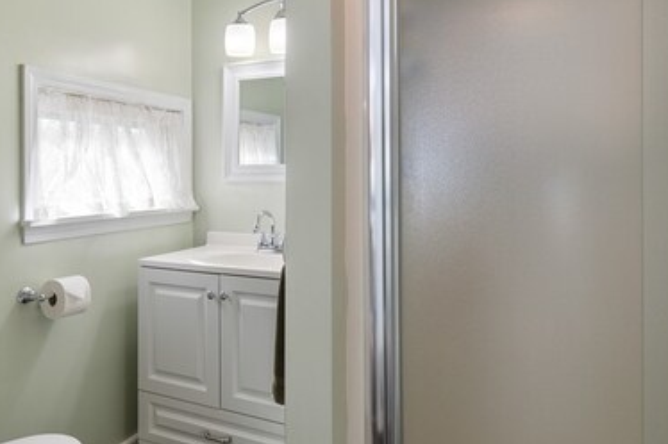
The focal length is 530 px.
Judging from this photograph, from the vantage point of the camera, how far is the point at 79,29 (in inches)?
74.3

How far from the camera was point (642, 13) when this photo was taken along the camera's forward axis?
1133mm

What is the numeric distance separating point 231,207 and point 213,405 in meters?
0.87

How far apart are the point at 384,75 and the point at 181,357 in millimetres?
1379

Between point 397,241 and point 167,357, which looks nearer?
point 397,241

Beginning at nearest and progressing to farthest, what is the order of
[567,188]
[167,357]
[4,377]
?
[567,188] → [4,377] → [167,357]

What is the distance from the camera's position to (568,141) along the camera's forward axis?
1.22 metres

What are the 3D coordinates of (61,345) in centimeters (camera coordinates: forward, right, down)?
(194, -102, 45)

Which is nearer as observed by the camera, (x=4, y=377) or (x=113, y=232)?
(x=4, y=377)

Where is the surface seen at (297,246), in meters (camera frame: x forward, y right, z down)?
(1.27, -0.09, 0.06)

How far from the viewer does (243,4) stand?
235 cm

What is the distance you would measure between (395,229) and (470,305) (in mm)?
259

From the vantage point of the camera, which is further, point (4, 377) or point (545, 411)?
point (4, 377)

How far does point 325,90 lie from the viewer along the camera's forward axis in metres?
1.21

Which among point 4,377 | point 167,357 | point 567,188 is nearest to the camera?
point 567,188

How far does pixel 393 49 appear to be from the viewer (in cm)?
127

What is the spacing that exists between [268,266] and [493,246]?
1.02 m

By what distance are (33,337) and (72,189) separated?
1.78 feet

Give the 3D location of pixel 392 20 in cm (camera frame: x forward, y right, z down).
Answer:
(126, 14, -50)

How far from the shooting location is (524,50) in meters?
1.21

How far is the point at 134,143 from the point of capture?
7.09 ft

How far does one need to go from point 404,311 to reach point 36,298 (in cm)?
128

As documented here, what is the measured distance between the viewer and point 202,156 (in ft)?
8.20
